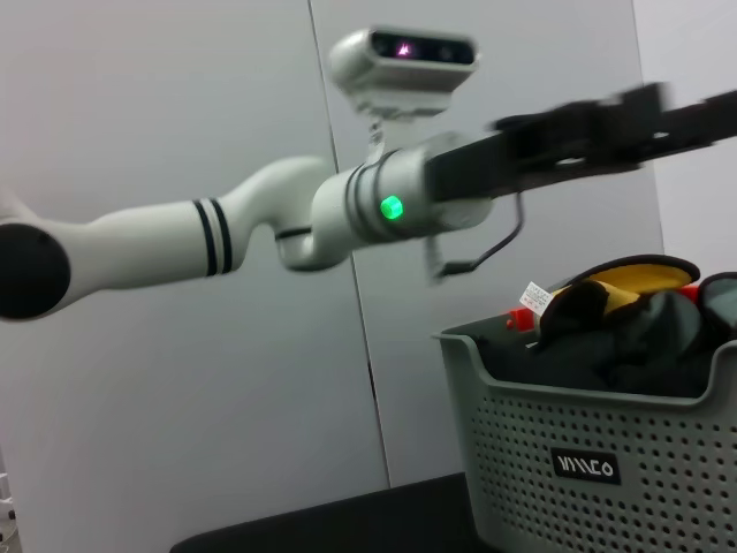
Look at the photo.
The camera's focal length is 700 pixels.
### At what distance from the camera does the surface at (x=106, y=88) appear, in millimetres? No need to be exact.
730

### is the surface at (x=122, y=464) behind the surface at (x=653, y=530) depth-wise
yes

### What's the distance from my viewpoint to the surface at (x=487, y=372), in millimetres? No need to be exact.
553

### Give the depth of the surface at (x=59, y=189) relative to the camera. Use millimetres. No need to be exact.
725

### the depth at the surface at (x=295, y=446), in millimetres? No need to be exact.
783

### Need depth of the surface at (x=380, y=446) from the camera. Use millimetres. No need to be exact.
804

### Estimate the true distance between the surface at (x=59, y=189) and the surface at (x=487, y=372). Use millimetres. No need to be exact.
479

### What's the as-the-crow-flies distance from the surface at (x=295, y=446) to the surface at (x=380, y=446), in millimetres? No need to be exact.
98

